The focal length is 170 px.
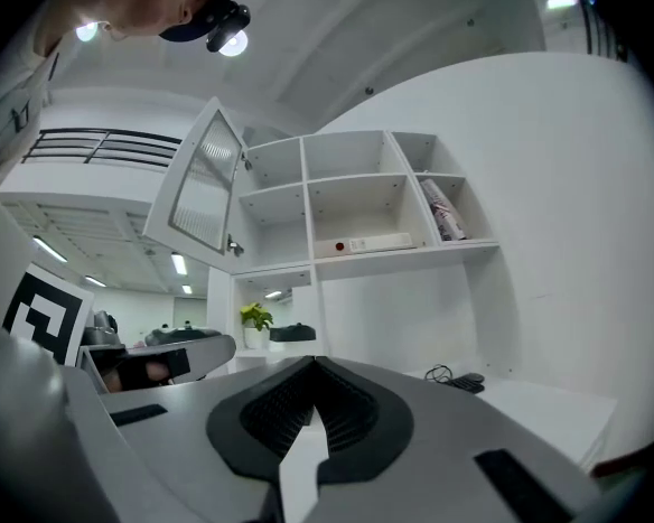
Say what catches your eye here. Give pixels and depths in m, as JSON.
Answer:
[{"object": "door", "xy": [205, 179], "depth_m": 0.422}]

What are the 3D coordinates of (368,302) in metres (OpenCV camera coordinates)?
(0.298, 0.290, 1.152)

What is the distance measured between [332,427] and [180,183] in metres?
0.545

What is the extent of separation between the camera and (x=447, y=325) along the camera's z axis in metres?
0.754

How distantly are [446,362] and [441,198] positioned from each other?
79.1 centimetres

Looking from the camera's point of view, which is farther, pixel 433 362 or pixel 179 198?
pixel 433 362

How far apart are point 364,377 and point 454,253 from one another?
0.643 meters

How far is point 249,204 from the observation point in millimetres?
662

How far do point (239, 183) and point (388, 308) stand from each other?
107.5 cm

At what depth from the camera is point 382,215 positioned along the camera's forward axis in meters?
0.812

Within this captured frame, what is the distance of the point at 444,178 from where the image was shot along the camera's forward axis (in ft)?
2.004

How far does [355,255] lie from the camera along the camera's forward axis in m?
0.498

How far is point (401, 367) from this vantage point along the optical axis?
874 millimetres

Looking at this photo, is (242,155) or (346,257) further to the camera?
(242,155)

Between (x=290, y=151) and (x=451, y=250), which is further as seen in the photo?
(x=290, y=151)

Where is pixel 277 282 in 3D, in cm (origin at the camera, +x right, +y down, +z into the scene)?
(-18.1, 7.7, 59.2)

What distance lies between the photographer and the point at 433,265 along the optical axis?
2.146 feet

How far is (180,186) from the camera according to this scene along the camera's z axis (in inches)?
12.83
